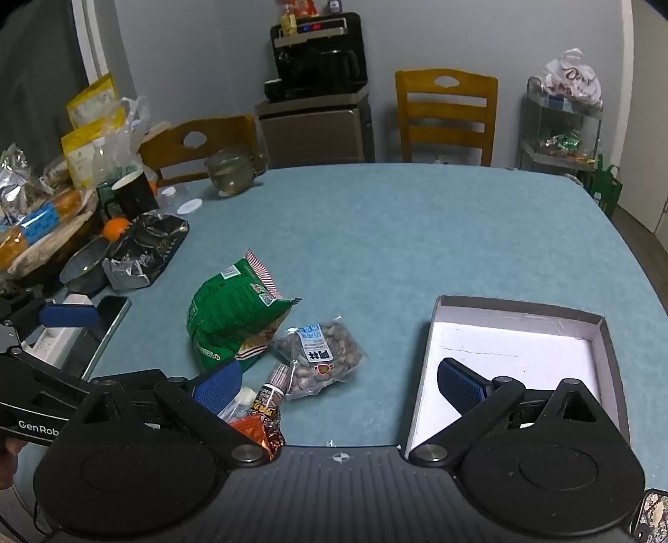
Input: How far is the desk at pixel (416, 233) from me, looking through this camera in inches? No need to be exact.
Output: roughly 17 inches
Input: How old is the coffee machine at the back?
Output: The photo can't show how old the machine is.
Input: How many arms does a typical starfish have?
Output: Five arms
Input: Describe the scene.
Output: A large table with a blue-grey top holds a green bag, a clear bag of small brown items, a few other small packages and an open white box. The left side is cluttered with bags, a black mug and a glass pot, while two wooden chairs, a black machine on a stand and a small rack stand behind the table. Black gripper parts with blue pads fill the bottom of the view.
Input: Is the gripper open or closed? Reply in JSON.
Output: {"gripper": "open"}
